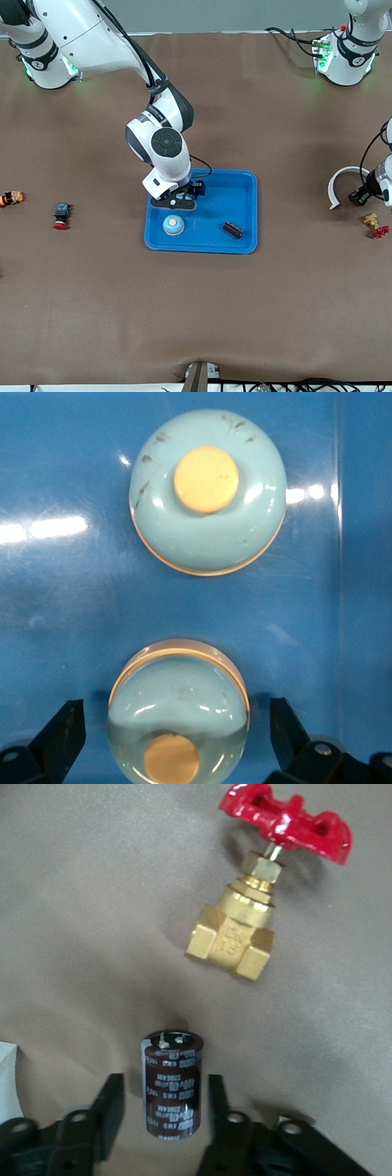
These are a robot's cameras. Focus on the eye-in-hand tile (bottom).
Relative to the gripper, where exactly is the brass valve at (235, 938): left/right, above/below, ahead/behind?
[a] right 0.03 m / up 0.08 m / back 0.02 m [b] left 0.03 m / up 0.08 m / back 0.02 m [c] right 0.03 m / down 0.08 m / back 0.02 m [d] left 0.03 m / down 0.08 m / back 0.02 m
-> a
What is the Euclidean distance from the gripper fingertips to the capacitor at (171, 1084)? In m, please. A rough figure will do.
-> 0.03 m
